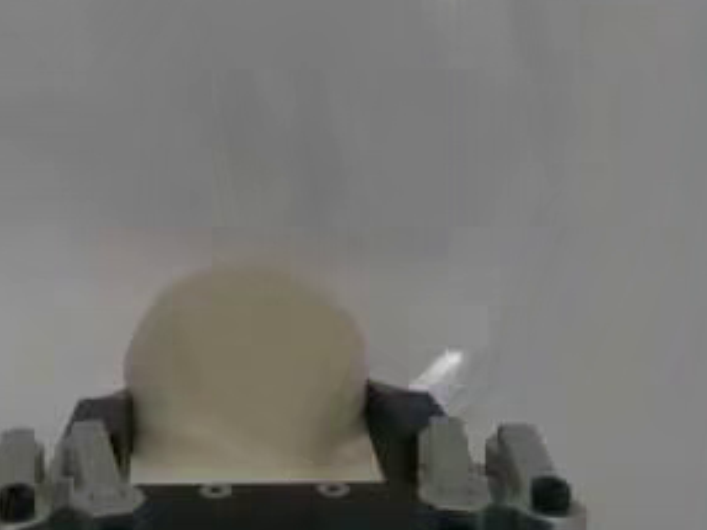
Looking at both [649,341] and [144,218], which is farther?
[649,341]

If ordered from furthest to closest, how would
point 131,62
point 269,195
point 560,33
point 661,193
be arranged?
point 661,193 > point 560,33 > point 269,195 > point 131,62

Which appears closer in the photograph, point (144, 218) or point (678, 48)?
point (144, 218)

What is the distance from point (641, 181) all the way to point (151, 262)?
0.23 m

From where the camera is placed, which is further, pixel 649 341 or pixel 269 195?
pixel 649 341

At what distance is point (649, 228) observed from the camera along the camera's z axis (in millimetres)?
405

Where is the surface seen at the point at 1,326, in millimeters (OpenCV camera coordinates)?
(-127, 23, 278)

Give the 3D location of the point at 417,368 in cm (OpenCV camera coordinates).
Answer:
(2.4, 4.2, 34.2)

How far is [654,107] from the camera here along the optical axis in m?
0.40

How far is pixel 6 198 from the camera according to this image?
27.3 centimetres

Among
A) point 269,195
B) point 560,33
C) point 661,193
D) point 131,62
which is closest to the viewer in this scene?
point 131,62

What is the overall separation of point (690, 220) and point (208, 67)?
24.8cm

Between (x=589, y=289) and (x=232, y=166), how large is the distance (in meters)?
0.18

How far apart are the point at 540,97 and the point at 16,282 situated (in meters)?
0.23

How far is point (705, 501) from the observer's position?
44.8 cm

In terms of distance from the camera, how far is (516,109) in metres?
0.33

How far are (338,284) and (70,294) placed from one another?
107 millimetres

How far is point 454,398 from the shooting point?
0.36 m

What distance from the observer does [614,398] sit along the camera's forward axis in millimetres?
411

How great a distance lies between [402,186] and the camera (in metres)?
0.33

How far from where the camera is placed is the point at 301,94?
315 millimetres

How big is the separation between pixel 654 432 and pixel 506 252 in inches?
5.56

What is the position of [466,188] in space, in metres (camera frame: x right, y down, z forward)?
(0.044, -0.031, 0.339)
